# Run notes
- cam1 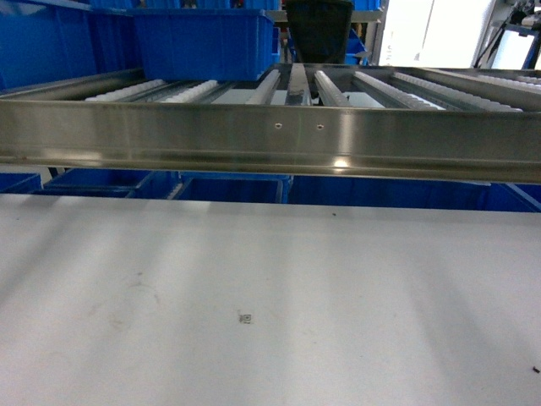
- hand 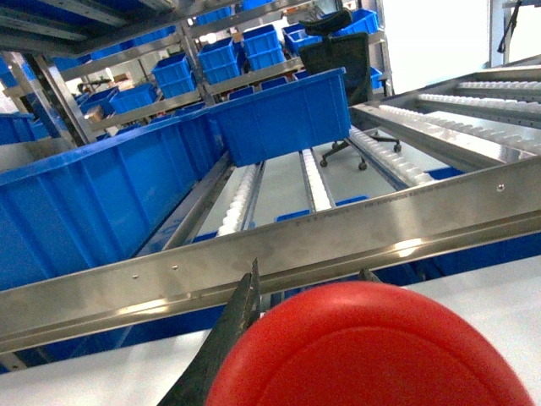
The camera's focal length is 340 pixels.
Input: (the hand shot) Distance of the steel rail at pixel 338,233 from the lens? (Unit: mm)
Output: 411
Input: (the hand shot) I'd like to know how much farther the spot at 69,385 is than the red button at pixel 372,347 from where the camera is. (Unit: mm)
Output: 468
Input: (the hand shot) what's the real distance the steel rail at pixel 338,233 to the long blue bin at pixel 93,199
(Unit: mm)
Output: 308
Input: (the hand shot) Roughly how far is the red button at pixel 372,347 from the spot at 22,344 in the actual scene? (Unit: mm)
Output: 587
